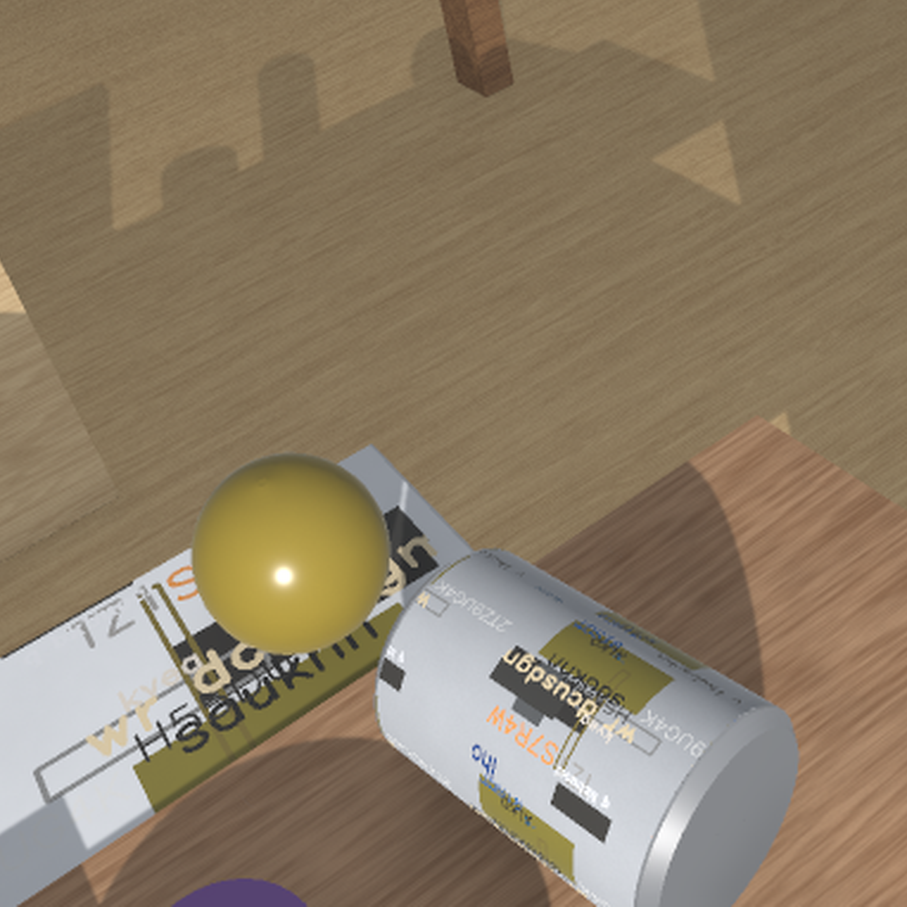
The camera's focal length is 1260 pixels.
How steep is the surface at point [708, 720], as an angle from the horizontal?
~13 deg.

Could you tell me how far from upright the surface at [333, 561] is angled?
~27 deg.

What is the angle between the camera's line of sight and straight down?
~47 deg.

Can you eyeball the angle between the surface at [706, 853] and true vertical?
~0 deg.

